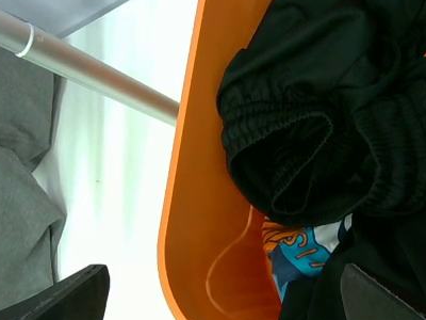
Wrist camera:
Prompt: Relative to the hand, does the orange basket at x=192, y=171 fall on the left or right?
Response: Left

